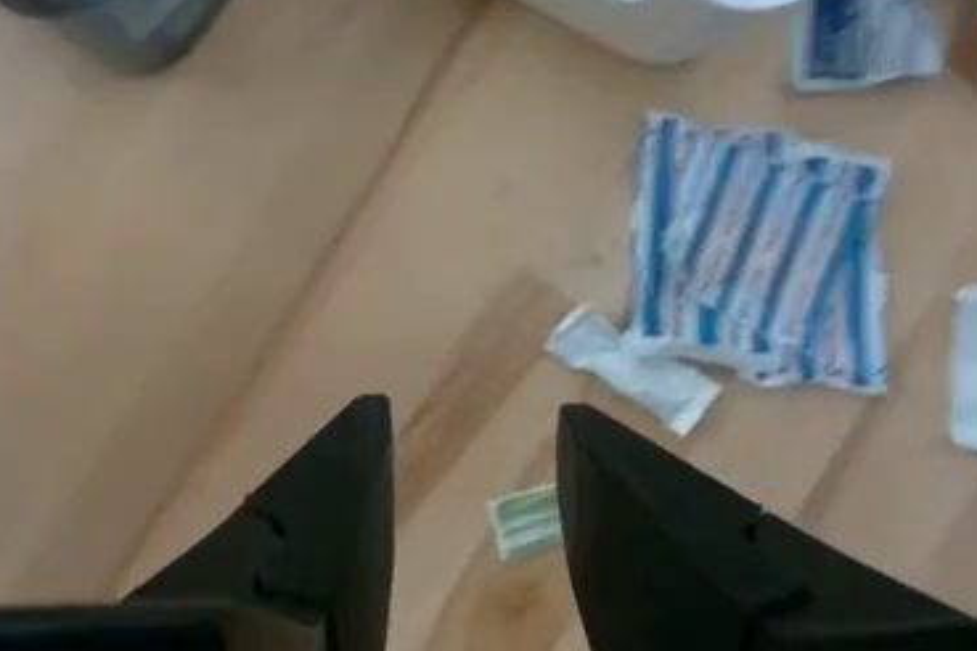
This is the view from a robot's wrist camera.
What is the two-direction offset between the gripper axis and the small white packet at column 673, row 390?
right 86 mm; down 86 mm
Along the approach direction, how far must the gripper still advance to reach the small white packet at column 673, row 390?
184 mm
